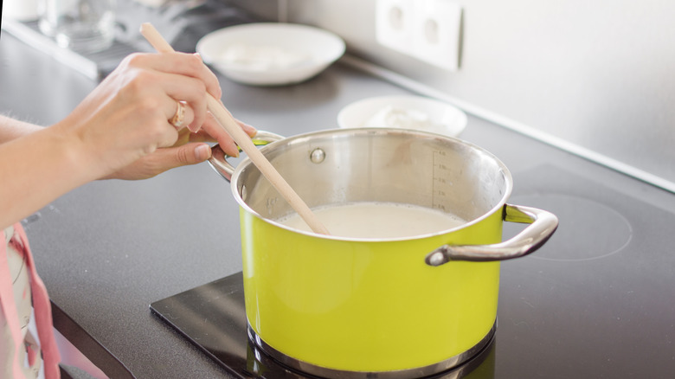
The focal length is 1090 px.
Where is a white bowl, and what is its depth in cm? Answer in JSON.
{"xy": [271, 52], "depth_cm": 151.7}
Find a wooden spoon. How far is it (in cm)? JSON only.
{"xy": [244, 142], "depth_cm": 85.6}
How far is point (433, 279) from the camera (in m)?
0.803
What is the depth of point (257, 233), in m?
0.828
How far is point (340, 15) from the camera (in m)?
1.575
